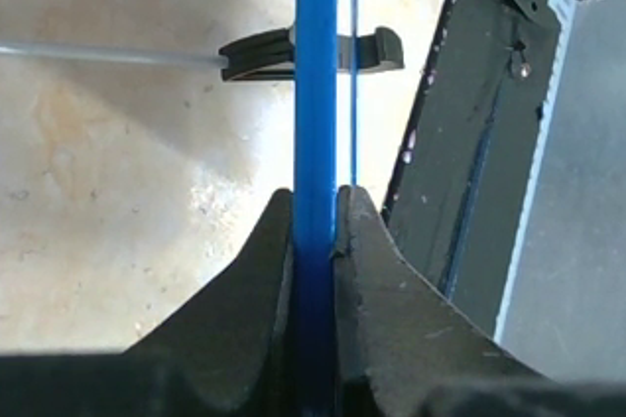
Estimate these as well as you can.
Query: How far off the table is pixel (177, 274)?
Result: About 0.0 centimetres.
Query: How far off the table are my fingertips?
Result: About 15.1 centimetres.
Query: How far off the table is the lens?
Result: About 25.0 centimetres.
